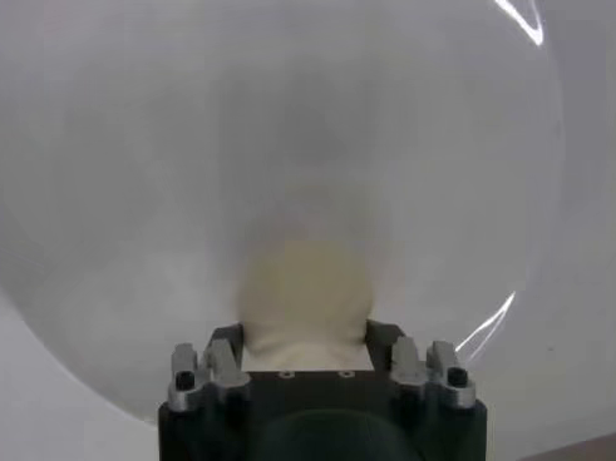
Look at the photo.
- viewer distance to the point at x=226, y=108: 21.8 centimetres
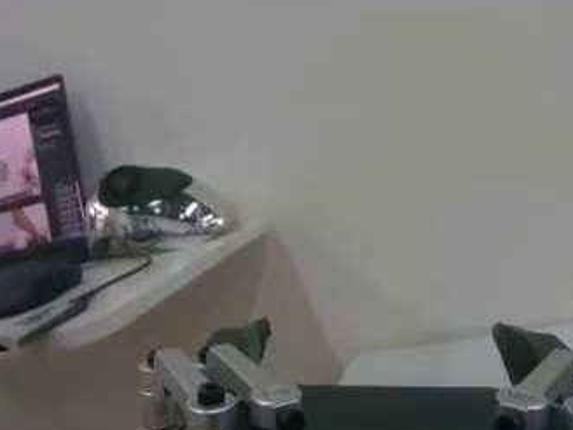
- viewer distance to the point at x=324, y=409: 16.7 centimetres
